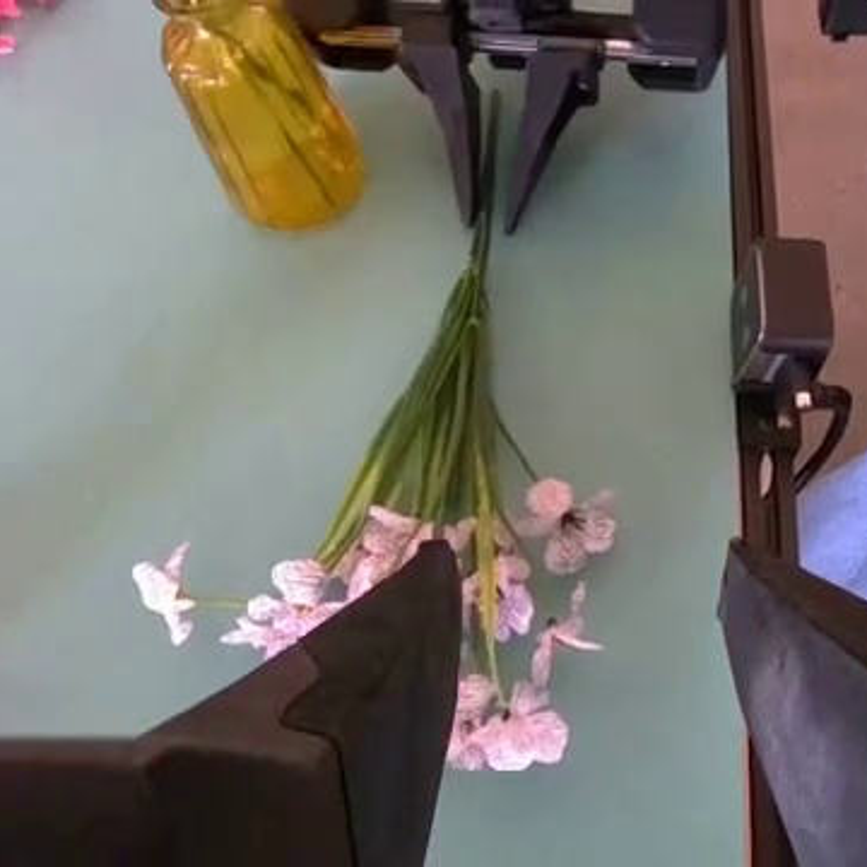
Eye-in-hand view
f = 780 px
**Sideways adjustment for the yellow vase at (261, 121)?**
The lateral move that lines the hand up with the yellow vase at (261, 121) is 11.9 cm left.

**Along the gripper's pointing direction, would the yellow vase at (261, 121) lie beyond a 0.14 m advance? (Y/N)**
Y

